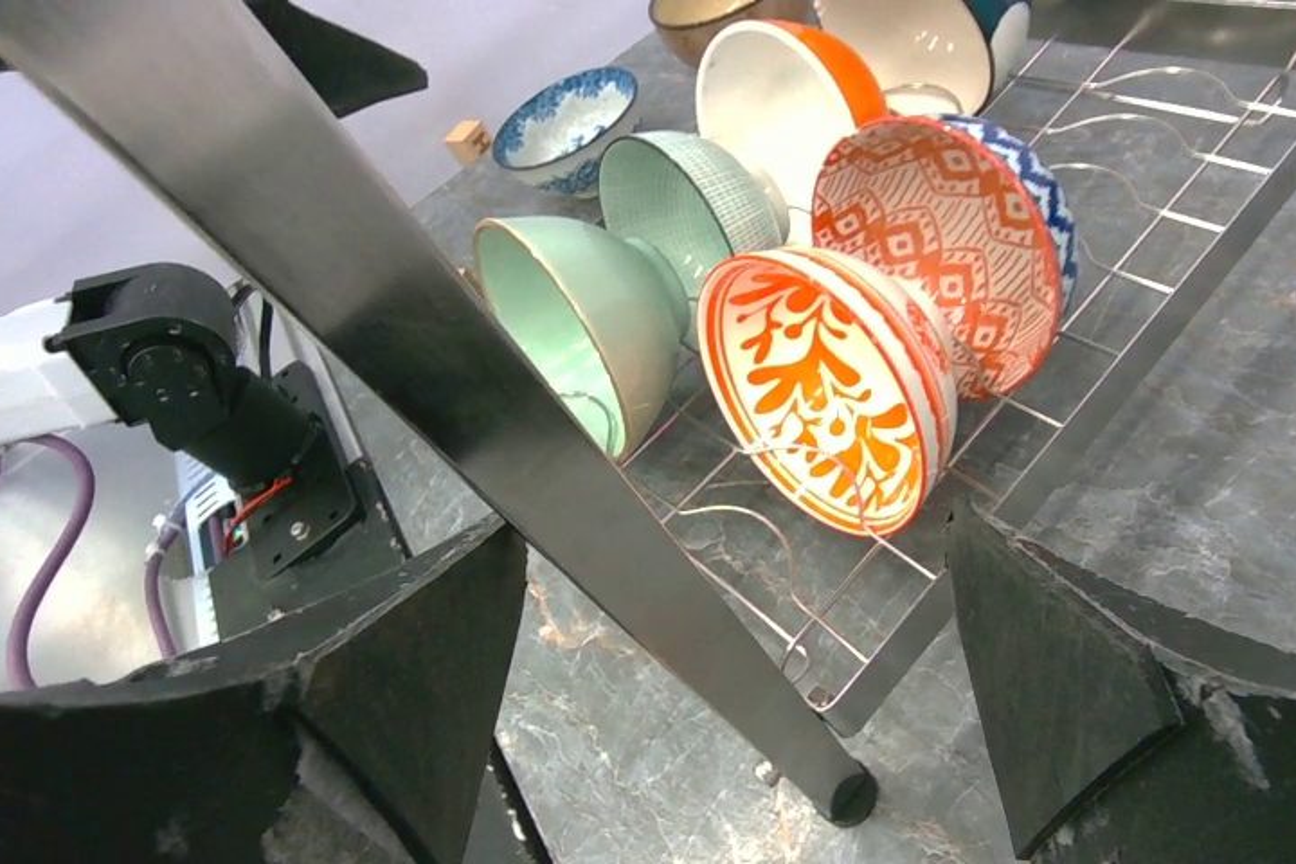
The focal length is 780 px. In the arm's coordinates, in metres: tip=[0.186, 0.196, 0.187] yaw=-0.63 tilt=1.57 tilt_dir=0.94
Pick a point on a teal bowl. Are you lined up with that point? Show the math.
Teal bowl: at (582, 287)
Where the gripper would land if it went straight down: (866, 717)
Gap right in the picture ≈ -0.082 m
Gap up in the picture ≈ 0.151 m
Picture right, in the arm's axes = (cos(yaw), sin(yaw)) = (cos(-0.63), sin(-0.63)) = (0.808, -0.589)
Picture up, in the arm's axes = (-sin(yaw), cos(yaw)) = (0.589, 0.808)
Move = gap right * picture right + gap up * picture up = -0.082 * (0.808, -0.589) + 0.151 * (0.589, 0.808) = (0.023, 0.170) m
Target = tip + move = (0.186, 0.196) + (0.023, 0.170) = (0.209, 0.366) m
Length of the move = sqrt(0.023^2 + 0.170^2) = 0.172 m
Lined up (within 0.02 m)? 0.172 >= 0.02, so no
